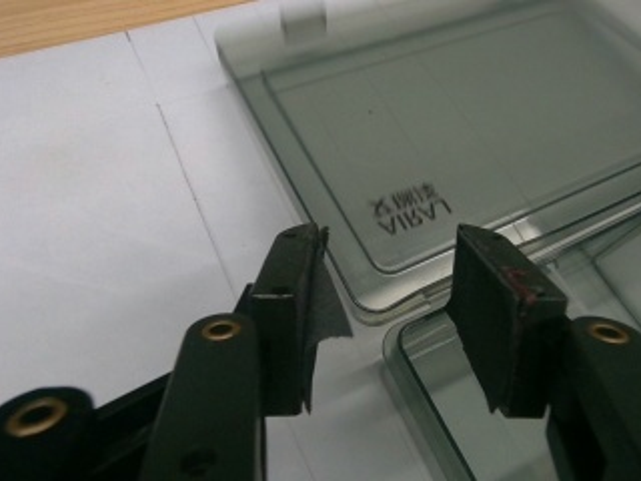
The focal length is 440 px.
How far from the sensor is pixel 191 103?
190mm

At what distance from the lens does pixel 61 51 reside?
201 mm

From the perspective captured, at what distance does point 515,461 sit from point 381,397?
4.5 cm

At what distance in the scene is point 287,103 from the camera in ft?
0.622

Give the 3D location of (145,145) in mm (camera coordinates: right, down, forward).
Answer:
(-70, -38, 179)

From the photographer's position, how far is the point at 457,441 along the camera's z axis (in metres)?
0.132

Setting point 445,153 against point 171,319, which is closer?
point 171,319

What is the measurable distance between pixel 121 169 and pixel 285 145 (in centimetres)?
6.5

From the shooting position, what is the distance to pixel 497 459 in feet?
0.427

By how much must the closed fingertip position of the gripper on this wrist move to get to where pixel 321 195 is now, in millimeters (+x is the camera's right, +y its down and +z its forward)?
(-15, -25, 55)

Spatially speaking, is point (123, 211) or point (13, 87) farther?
point (13, 87)

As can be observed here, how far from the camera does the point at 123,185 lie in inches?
6.71

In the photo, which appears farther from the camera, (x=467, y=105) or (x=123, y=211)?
(x=467, y=105)

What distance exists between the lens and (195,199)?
0.556 feet

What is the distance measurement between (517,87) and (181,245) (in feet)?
0.545

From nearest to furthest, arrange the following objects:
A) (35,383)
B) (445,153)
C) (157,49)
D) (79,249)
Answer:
(35,383)
(79,249)
(445,153)
(157,49)

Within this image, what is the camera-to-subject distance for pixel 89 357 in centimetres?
14.2

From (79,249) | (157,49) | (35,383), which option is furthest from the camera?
(157,49)

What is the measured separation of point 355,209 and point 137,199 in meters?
0.083

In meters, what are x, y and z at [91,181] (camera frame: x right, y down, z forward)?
(-0.087, -0.023, 0.171)

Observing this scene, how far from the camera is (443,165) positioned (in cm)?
17.7

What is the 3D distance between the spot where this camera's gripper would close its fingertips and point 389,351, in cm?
4.3

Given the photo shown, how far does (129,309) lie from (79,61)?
12.2cm

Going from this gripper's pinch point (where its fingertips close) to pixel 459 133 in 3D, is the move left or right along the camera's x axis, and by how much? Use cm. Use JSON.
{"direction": "right", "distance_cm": 4.5}

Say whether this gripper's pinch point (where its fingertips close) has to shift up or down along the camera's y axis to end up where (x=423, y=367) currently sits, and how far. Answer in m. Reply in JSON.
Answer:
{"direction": "down", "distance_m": 0.034}

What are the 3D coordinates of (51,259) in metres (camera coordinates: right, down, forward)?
(-0.093, 0.007, 0.156)
